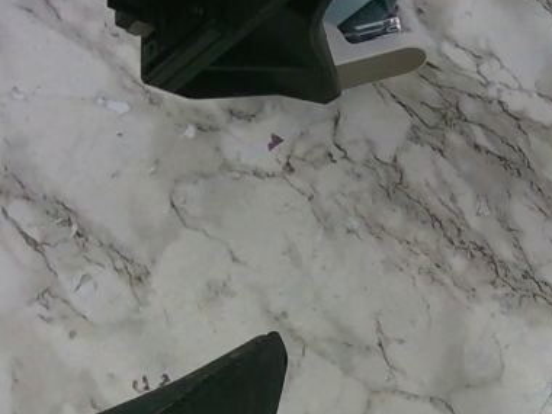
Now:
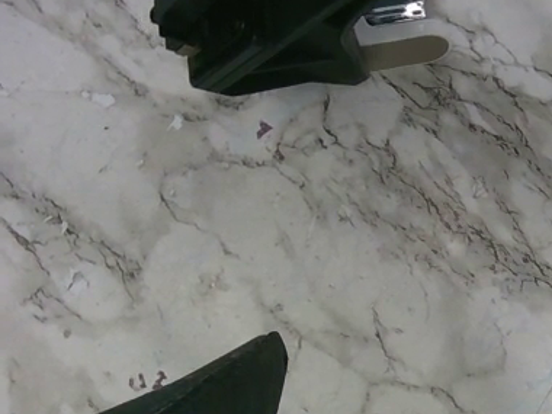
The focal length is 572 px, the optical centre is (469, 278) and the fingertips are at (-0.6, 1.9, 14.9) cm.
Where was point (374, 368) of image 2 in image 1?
[375, 376]
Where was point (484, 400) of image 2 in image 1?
[481, 410]
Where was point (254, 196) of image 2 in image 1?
[264, 206]
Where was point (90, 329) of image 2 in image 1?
[96, 330]
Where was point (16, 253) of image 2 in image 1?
[25, 253]
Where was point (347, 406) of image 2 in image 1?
[348, 413]
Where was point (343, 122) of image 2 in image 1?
[352, 138]
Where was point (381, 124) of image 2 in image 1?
[389, 140]
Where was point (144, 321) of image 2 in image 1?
[150, 325]
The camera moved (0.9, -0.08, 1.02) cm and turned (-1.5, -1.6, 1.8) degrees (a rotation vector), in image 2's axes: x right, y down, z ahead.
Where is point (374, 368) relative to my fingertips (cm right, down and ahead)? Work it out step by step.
In image 1: (375, 376)
Lens distortion: small
Corrected for the turn = (375, 376) rotated by (1.5, 1.6, -1.8) degrees = (395, 363)
Shift in x = 395 − 374 = 21 px
Pixels from centre = 395 − 469 = -74 px
Depth = (focal length × move right − pixels from centre × move ahead) / shift = (572 × 0.9 − (-74) × 1.02) / 21 = (514.8 − (-75.48)) / 21 = 590.28 / 21 = 28.1 cm
Right of the camera = (x − centre x) × depth / focal length = (374 − 469) × 28.1 / 572 = -4.7 cm
Down from the camera = (y − centre y) × depth / focal length = (368 − 278) × 28.1 / 572 = 4.4 cm
From the fingertips = (right, down, depth) − fingertips = (-4.7, 4.4, 28.1) − (-0.6, 1.9, 14.9) = (-4.1, 2.5, 13.2) cm
If I closed now, would that point be between the fingertips? no
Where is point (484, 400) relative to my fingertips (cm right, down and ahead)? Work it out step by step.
In image 1: (481, 410)
Lens distortion: small
Corrected for the turn = (481, 410) rotated by (1.5, 1.6, -1.8) degrees = (501, 394)
Shift in x = 501 − 484 = 17 px
Pixels from centre = 501 − 469 = 32 px
Depth = (focal length × move right − pixels from centre × move ahead) / shift = (572 × 0.9 − 32 × 1.02) / 17 = (514.8 − 32.64) / 17 = 482.16 / 17 = 28.4 cm
Right of the camera = (x − centre x) × depth / focal length = (484 − 469) × 28.4 / 572 = 0.7 cm
Down from the camera = (y − centre y) × depth / focal length = (400 − 278) × 28.4 / 572 = 6.1 cm
From the fingertips = (right, down, depth) − fingertips = (0.7, 6.1, 28.4) − (-0.6, 1.9, 14.9) = (1.3, 4.2, 13.5) cm
If I closed now, would that point be between the fingertips? no
